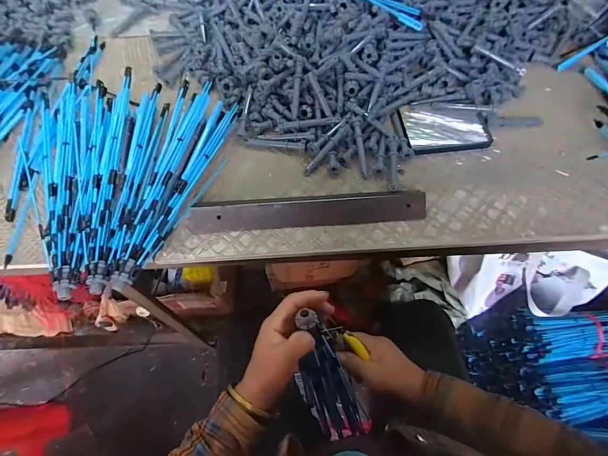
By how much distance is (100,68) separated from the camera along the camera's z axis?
633mm

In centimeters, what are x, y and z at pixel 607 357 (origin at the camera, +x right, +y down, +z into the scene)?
(64.6, 27.5, 76.5)

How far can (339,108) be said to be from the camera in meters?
0.560

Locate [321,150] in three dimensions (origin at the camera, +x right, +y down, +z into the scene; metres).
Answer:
(0.025, -0.116, 0.530)

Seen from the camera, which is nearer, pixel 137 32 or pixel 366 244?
pixel 366 244

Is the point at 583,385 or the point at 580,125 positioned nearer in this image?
the point at 580,125

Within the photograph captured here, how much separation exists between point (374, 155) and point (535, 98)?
11.83 inches

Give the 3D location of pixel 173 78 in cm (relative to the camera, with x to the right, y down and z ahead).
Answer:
(-22.7, -26.0, 61.4)

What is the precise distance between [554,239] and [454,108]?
0.825 feet

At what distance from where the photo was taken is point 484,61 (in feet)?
2.007

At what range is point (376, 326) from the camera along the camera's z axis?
100.4cm

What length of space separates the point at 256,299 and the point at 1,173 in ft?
2.619

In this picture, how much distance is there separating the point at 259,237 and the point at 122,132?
0.253 m

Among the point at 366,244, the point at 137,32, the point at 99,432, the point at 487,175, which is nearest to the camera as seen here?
the point at 366,244

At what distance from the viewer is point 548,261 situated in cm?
76.4

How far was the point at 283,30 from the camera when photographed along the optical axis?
1.908 feet

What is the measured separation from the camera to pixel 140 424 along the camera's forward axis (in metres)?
1.014

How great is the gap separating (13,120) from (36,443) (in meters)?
0.864

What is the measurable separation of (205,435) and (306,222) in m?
0.274

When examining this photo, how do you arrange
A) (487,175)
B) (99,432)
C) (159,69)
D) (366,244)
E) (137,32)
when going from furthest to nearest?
(99,432)
(137,32)
(159,69)
(487,175)
(366,244)

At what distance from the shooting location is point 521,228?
48.1 centimetres

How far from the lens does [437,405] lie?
0.413 m

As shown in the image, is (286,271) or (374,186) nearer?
(374,186)
